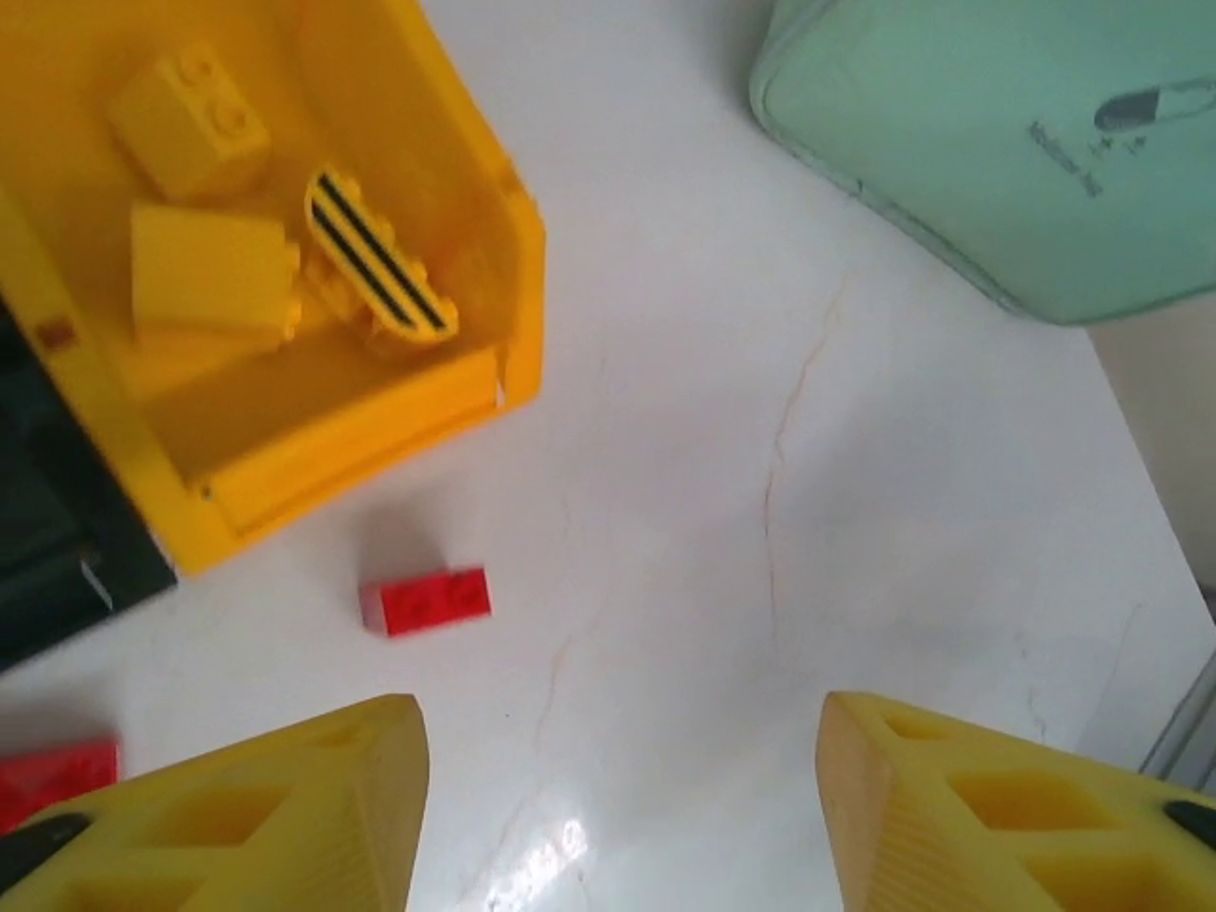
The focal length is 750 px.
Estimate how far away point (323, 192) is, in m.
0.220
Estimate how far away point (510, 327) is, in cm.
23.1
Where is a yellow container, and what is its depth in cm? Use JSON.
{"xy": [342, 428], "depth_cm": 20.7}
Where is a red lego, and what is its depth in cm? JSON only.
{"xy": [52, 770], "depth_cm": 18.4}
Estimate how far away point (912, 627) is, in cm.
36.3
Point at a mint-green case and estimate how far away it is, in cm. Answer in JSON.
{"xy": [952, 133], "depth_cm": 32.7}
